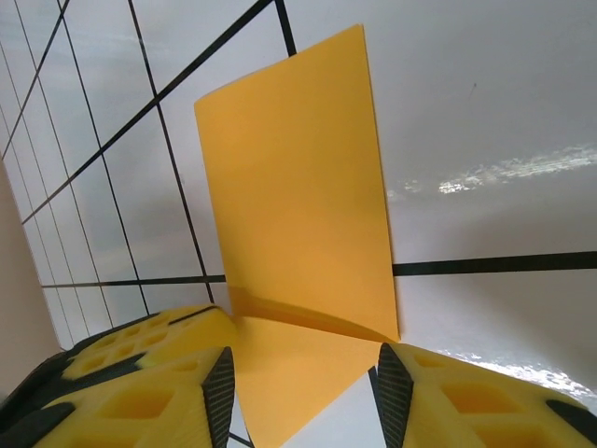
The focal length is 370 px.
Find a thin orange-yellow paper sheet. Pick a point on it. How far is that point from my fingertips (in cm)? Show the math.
Where the fingertips would meet: pixel (306, 364), depth ≈ 9.3 cm
Thin orange-yellow paper sheet: pixel (289, 134), depth ≈ 13.5 cm
Forward = object depth - fingertip depth = 13.5 - 9.3 = 4.2 cm
Right of the fingertips ≈ -0.5 cm
Down from the fingertips ≈ -6.9 cm
Distance = √(forward² + right² + down²) = √(4.2² + (-0.5)² + (-6.9)²) = 8.1 cm
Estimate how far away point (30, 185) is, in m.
0.46
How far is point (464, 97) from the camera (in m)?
0.09
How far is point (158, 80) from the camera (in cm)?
19.1
